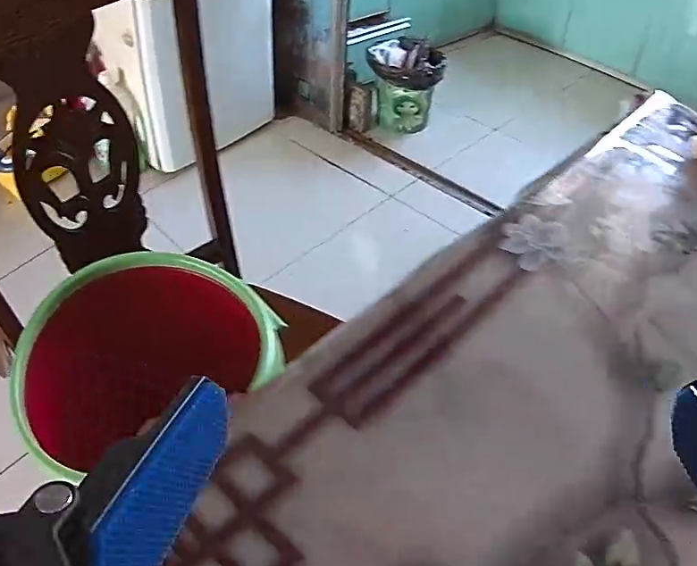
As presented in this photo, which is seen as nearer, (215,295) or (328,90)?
(215,295)

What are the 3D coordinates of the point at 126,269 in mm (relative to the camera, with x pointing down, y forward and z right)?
(-9, 500, -215)

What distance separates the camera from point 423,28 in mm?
2283

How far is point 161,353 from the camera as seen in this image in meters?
0.576

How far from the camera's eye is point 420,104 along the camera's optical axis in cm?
183.4

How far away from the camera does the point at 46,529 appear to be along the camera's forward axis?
0.068 meters

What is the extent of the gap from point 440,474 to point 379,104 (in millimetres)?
1753

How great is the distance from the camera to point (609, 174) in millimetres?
476

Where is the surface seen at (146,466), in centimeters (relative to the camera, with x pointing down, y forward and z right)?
(3.2, 8.7, -3.6)

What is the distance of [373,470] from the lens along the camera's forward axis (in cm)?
28.5

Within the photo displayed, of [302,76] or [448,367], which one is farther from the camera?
[302,76]

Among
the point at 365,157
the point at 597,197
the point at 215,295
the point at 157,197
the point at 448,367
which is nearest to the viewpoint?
the point at 448,367

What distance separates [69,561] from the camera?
2.51 inches

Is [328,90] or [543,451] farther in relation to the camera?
[328,90]

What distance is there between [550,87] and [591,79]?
0.295m

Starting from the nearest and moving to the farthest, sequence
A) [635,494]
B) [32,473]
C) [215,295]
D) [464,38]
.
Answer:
[635,494]
[215,295]
[32,473]
[464,38]

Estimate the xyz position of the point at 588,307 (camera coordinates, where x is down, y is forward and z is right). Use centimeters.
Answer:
(1.9, 36.1, 16.8)

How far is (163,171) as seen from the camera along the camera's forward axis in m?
1.748

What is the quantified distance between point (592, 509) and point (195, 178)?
166.1cm

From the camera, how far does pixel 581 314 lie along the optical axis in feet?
1.171

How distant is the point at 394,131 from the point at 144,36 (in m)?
0.941

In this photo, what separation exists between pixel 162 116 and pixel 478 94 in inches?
50.52

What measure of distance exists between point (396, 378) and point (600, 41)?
8.561 feet
